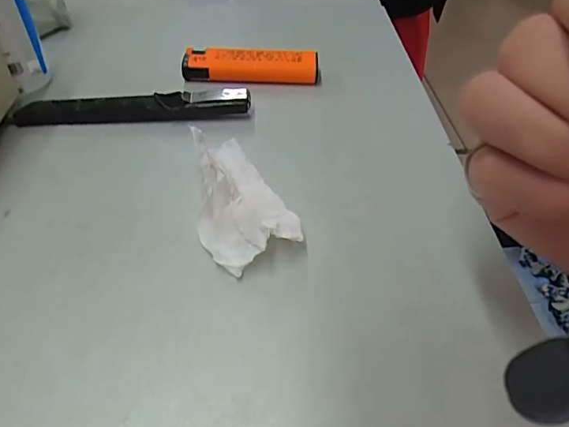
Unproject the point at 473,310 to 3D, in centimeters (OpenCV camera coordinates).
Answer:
(7.0, 3.6, 17.4)

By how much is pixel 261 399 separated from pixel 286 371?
13 millimetres

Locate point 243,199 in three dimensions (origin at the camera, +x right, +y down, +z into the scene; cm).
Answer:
(-1.8, -0.6, 20.8)

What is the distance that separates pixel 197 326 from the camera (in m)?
0.167

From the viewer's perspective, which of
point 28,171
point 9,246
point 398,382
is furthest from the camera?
point 28,171

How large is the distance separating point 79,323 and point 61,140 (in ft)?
0.367

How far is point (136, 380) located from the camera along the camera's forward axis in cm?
15.1

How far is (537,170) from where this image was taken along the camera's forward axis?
123 mm

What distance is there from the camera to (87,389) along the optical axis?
148 millimetres

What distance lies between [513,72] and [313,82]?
0.167 metres

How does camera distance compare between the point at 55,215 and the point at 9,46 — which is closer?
the point at 55,215

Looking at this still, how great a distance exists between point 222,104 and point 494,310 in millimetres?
162

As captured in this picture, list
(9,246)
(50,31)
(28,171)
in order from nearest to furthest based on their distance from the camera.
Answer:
(9,246) < (28,171) < (50,31)

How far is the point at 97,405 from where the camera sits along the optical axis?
0.145 meters

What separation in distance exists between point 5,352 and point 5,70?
6.46 inches

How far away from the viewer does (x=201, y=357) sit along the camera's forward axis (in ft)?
0.520

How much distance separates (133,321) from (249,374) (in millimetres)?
46

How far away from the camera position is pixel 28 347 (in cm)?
15.8

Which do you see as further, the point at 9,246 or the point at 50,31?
the point at 50,31

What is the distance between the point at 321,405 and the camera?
0.149 meters

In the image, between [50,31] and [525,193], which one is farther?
[50,31]

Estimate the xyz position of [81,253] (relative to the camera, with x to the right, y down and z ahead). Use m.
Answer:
(-0.082, 0.016, 0.189)

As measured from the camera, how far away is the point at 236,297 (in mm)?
175
